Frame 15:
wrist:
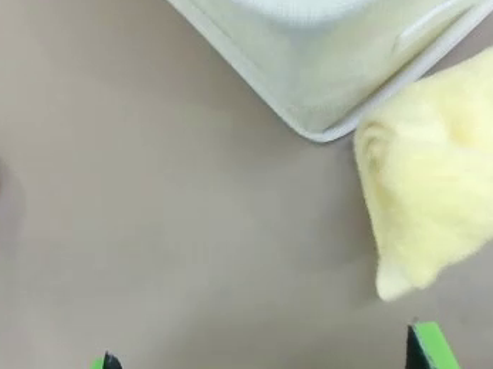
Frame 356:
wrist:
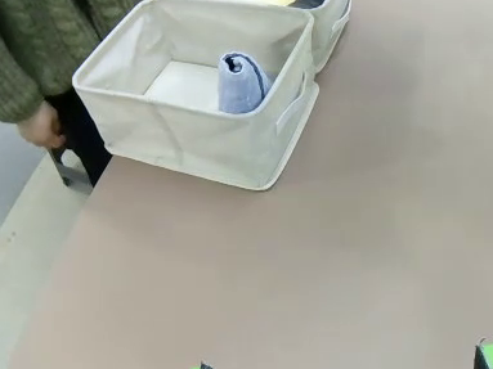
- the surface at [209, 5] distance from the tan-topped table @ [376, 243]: 42.2 cm
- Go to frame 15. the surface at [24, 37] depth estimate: 32.0 cm
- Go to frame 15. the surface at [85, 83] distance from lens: 30.7 cm
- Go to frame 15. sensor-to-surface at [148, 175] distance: 29.4 cm
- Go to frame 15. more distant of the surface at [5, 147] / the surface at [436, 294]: the surface at [5, 147]
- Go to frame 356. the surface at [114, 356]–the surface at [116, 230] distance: 17.3 cm
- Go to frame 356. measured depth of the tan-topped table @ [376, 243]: 55.1 cm
